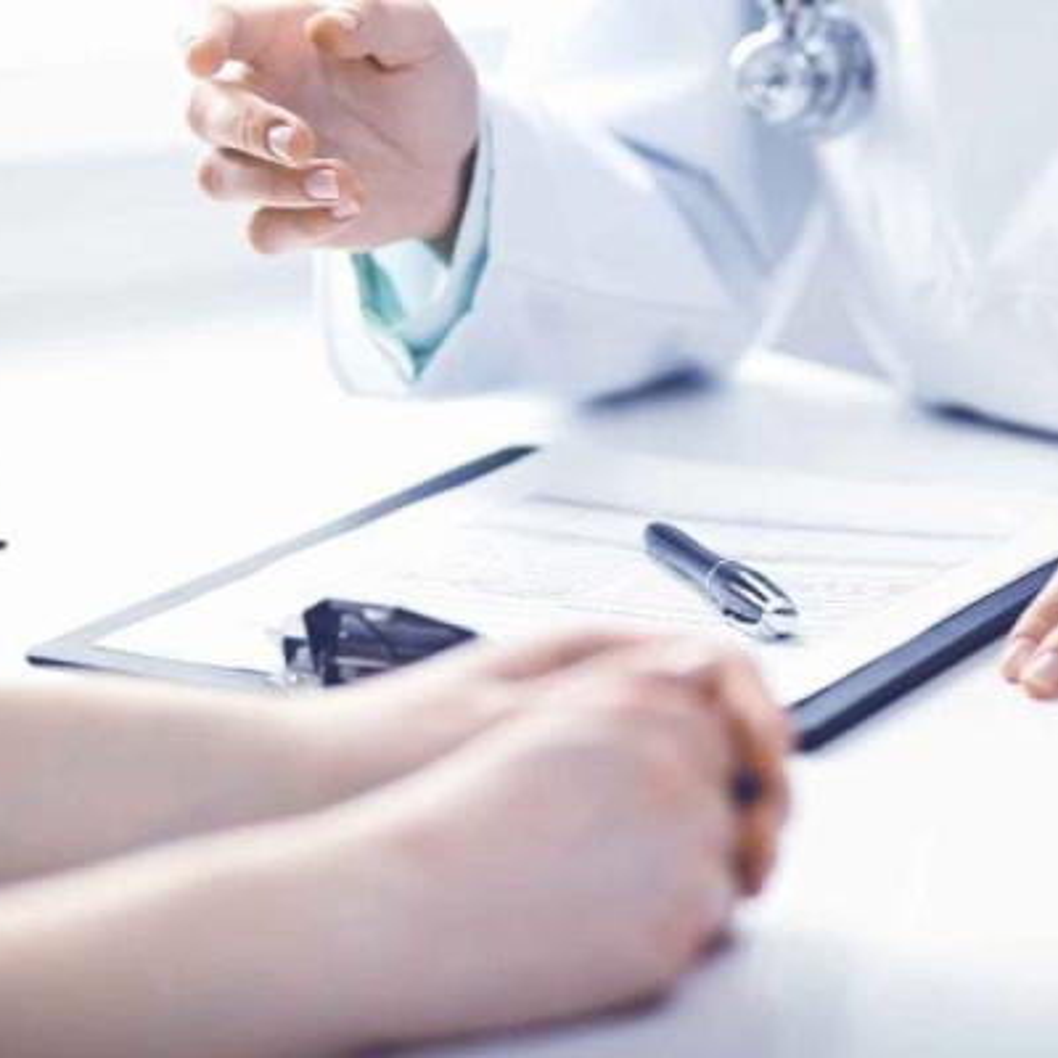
Q1. From the camera, how far is the black clipboard clip at pixel (363, 641) (cm)? Return JSON.
A1. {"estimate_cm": 101.1}

Q2. is the spot at pixel (797, 204) behind the paper form at pixel (609, 577) depth-wise
Return JSON.
A2. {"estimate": true}

Q3. Can you see whether the spot at pixel (728, 842) or the clipboard at pixel (805, 715) is farther from the camera? Return JSON.
A3. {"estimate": "clipboard at pixel (805, 715)"}

Q4. Depth estimate for the spot at pixel (559, 882), please. Measure in cm. Return JSON.
A4. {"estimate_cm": 84.5}

Q5. So how far away from us is the pen on paper at pixel (726, 583) in this picture (cm)? Return JSON.
A5. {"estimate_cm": 109.3}

Q6. Tell me the distance from the viewpoint to the spot at pixel (488, 384). Measure in cm. Return JSON.
A6. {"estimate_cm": 136.1}

